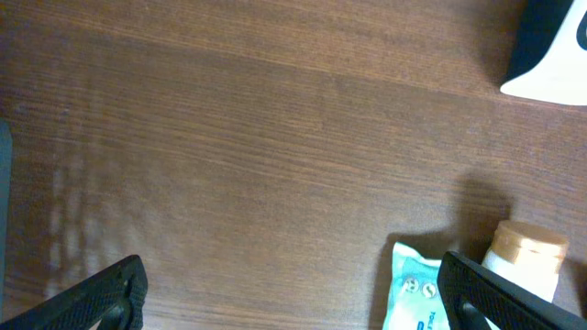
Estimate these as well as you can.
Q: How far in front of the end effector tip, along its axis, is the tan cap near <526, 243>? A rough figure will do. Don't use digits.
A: Twelve centimetres.
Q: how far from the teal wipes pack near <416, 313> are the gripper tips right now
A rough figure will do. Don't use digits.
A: Twenty-two centimetres.
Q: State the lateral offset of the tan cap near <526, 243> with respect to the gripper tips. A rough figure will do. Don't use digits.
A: Right by nineteen centimetres.
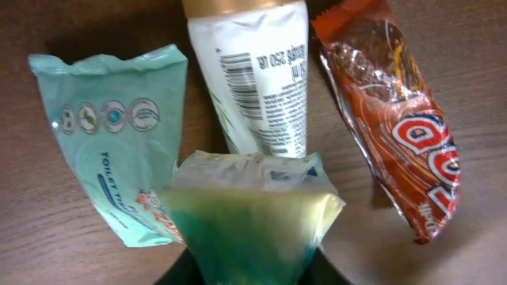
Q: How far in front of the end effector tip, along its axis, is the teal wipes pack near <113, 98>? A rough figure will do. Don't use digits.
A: Four centimetres.
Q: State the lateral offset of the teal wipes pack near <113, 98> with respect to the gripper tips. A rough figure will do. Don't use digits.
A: Left by six centimetres.
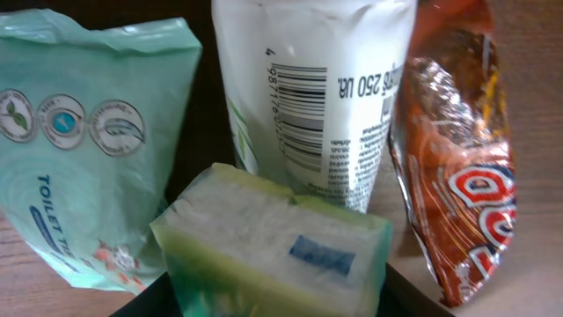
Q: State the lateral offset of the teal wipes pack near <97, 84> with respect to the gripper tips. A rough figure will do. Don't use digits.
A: Left by five centimetres.
